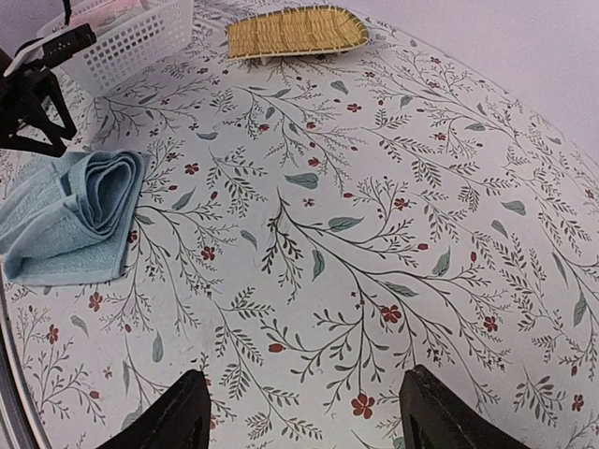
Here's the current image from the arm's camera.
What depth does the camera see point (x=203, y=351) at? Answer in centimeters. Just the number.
22.9
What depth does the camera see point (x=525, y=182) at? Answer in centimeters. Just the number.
29.9
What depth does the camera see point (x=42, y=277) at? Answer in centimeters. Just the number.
26.3
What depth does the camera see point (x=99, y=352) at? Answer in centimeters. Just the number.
22.6
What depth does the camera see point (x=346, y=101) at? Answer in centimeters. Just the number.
36.9
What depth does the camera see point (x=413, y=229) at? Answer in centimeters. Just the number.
27.7
